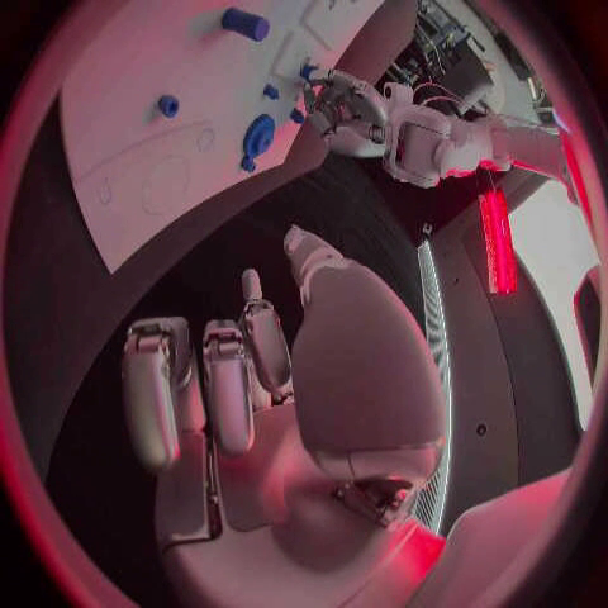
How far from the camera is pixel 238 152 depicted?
0.21m

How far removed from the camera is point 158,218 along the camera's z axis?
0.16 meters

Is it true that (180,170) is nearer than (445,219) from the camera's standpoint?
Yes

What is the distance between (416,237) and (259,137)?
2.86 m

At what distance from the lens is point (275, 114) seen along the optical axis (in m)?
0.21

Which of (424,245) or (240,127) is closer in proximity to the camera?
(240,127)

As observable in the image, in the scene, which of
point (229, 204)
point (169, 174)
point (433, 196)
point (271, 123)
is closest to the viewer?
point (169, 174)

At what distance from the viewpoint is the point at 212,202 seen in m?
0.26

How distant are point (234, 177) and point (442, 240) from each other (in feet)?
9.14

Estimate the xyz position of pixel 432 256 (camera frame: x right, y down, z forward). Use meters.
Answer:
(1.879, -0.535, 1.938)

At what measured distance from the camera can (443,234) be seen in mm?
1900

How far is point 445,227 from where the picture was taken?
1929 mm

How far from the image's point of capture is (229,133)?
169mm

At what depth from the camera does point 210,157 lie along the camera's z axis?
17.3cm

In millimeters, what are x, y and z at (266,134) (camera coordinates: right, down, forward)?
(-49, -208, 212)

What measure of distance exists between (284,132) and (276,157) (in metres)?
0.06

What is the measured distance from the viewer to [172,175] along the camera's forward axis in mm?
139

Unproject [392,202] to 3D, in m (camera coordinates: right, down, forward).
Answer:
(1.335, -1.169, 2.075)

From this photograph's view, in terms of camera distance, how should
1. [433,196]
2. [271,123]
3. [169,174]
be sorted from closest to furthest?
[169,174] → [271,123] → [433,196]

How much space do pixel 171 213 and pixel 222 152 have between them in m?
0.09

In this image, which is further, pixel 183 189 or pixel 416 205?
pixel 416 205

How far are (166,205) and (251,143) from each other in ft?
0.46
